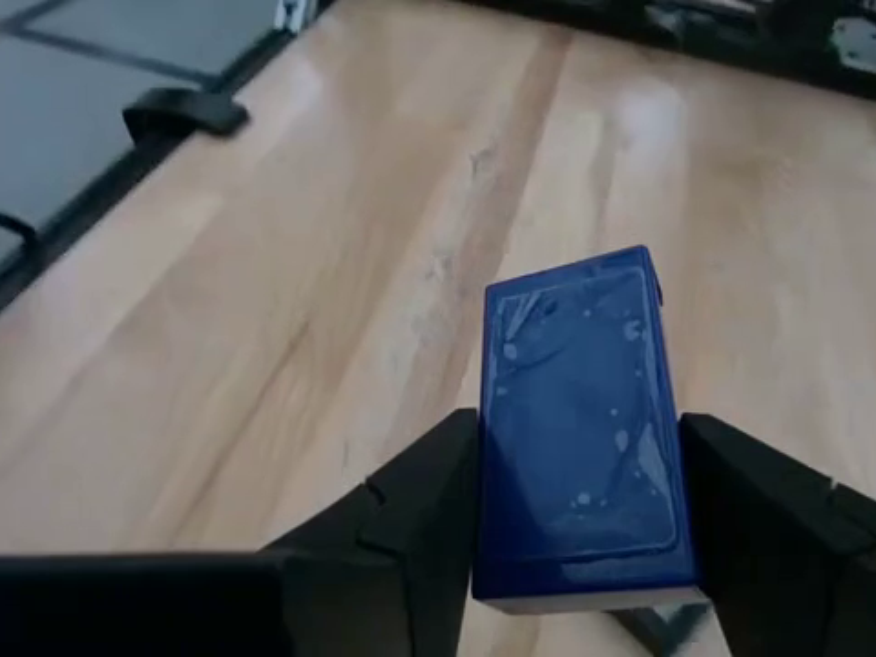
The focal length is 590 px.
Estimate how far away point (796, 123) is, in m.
0.429
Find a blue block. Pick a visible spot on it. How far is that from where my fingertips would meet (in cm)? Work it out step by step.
Where the fingertips would meet: pixel (575, 428), depth ≈ 10.9 cm
Blue block: pixel (583, 548), depth ≈ 8.5 cm
Forward = object depth − fingertip depth = 8.5 − 10.9 = -2.4 cm
Right of the fingertips ≈ -0.1 cm
Down from the fingertips ≈ 1.3 cm
Total distance = √(forward² + right² + down²) = √((-2.4)² + (-0.1)² + 1.3²) = 2.7 cm
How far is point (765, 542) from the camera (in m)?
0.072
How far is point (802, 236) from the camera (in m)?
0.342
